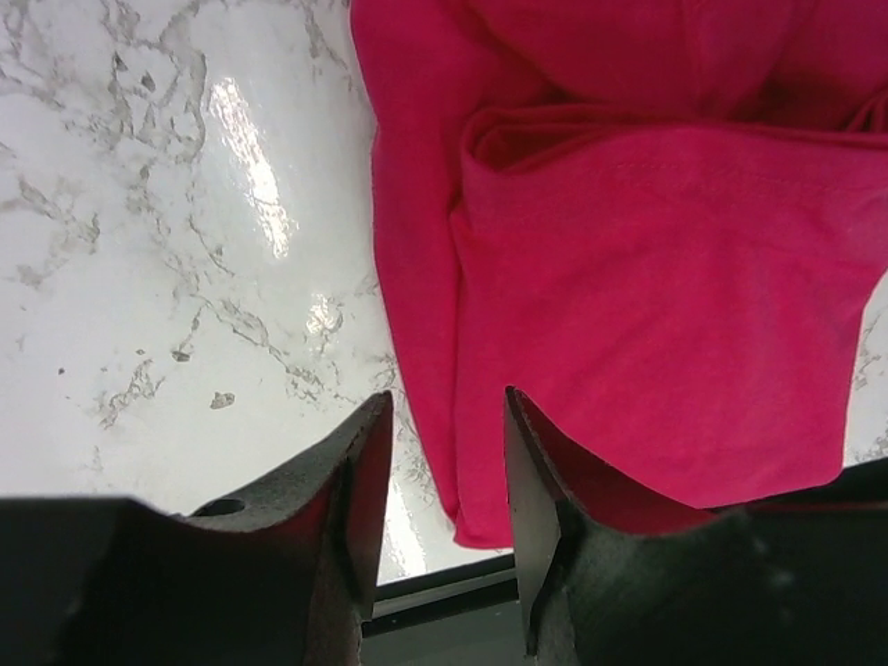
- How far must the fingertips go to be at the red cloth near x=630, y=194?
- Measured at the fingertips, my distance to the red cloth near x=630, y=194 is 0.090m.
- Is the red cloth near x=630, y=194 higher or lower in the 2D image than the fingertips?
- In the 2D image, the red cloth near x=630, y=194 appears higher than the fingertips.
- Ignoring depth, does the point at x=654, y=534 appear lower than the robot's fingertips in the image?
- Yes.
